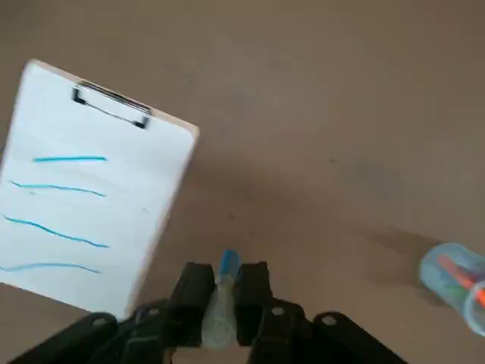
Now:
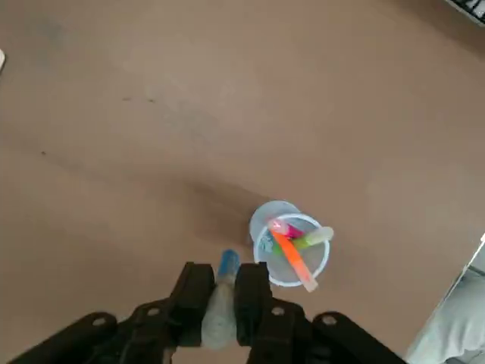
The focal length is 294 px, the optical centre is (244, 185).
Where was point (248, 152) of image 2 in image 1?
[423, 201]
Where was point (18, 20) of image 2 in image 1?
[211, 96]
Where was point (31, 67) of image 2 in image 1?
[221, 139]
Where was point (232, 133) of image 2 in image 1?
[408, 184]
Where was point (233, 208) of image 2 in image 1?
[406, 253]
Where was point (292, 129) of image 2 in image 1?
[466, 175]
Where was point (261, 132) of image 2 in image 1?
[435, 181]
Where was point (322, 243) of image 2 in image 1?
out of view
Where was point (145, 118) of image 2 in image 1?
[327, 177]
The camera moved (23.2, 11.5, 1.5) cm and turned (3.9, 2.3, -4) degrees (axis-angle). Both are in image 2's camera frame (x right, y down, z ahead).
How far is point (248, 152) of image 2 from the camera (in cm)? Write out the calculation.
Same point in image 1: (423, 201)
Lens distortion: small
Without the rotation = (423, 201) rotated by (-3.9, -2.3, 4) degrees = (406, 232)
Disparity in x = 406 − 248 = 158 px
Pixels from centre = 406 − 244 = 162 px
Depth = (focal length × move right − pixels from centre × move ahead) / disparity = (294 × 23.2 − 162 × 1.5) / 158 = (6820.8 − 243) / 158 = 6577.8 / 158 = 41.6 cm
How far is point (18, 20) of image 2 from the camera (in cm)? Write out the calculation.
Same point in image 1: (211, 96)
Lens distortion: small
Without the rotation = (211, 96) rotated by (-3.9, -2.3, 4) degrees = (205, 115)
Disparity in x = 205 − 18 = 187 px
Pixels from centre = 205 − 244 = -39 px
Depth = (focal length × move right − pixels from centre × move ahead) / disparity = (294 × 23.2 − (-39) × 1.5) / 187 = (6820.8 − (-58.5)) / 187 = 6879.3 / 187 = 36.8 cm
